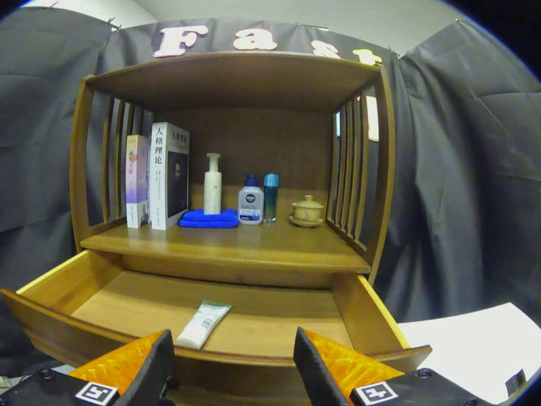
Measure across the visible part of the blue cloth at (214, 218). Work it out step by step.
Physical size ≈ 12.9 cm
Edges: (181, 218), (238, 218)
Size in the image = 238 - 181 = 57 px
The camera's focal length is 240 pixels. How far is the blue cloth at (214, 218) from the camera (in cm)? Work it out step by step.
Depth = focal length * physical size / size in the image = 240 * 12.9 / 57 = 54.3 cm
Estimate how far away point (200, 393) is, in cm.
20.6
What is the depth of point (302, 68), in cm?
31.6
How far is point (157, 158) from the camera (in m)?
0.47
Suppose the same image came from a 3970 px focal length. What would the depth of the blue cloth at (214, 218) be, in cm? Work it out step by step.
Depth = focal length * physical size / size in the image = 3970 * 12.9 / 57 = 898.5 cm
